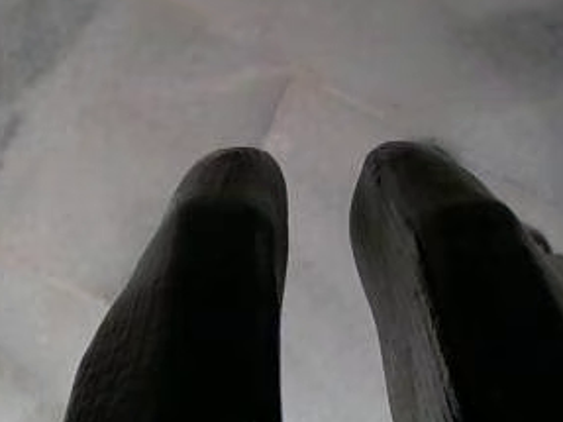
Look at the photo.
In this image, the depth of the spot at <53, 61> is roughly 69.9 cm.
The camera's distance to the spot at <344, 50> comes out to 66.2 cm.
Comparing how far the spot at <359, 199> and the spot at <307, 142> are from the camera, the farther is the spot at <307, 142>.
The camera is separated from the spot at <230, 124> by 67.9 cm.
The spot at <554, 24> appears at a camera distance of 64.0 cm.
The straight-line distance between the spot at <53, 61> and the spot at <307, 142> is 23.9 cm.
